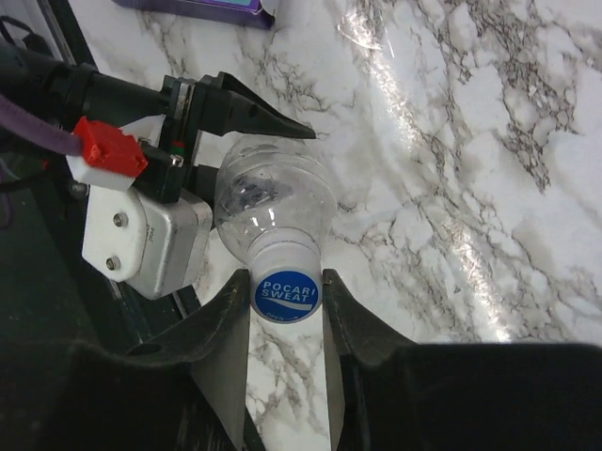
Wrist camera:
<question>Report the depth value at point (190, 378).
Options: 3.1 cm | 5.7 cm</question>
<answer>5.7 cm</answer>
<question>How far back from the lens is point (199, 403)?
Options: 6.2 cm | 11.2 cm | 36.7 cm | 20.3 cm</question>
<answer>6.2 cm</answer>
<question>Which one is more in the foreground, point (355, 348) or point (167, 220)?
Options: point (167, 220) | point (355, 348)</question>
<answer>point (355, 348)</answer>
<question>What is the distance between the camera and point (114, 163)?
Options: 8.1 cm | 11.6 cm | 5.7 cm</question>
<answer>11.6 cm</answer>
<question>In terms of distance to the camera, which is greater: point (107, 204) or point (576, 127)?
Options: point (576, 127) | point (107, 204)</question>
<answer>point (576, 127)</answer>
